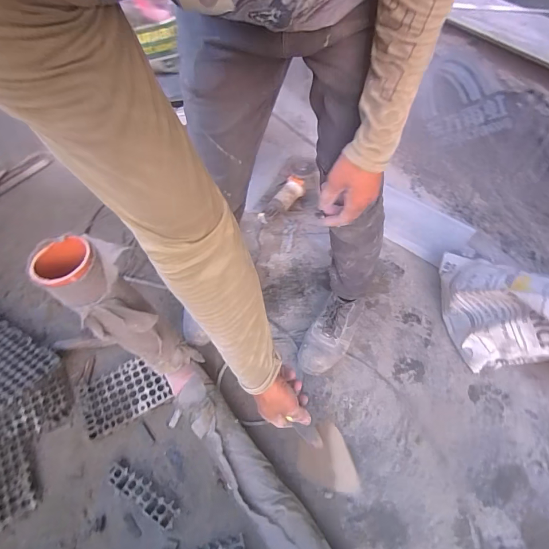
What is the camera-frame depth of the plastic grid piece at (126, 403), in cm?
88.6
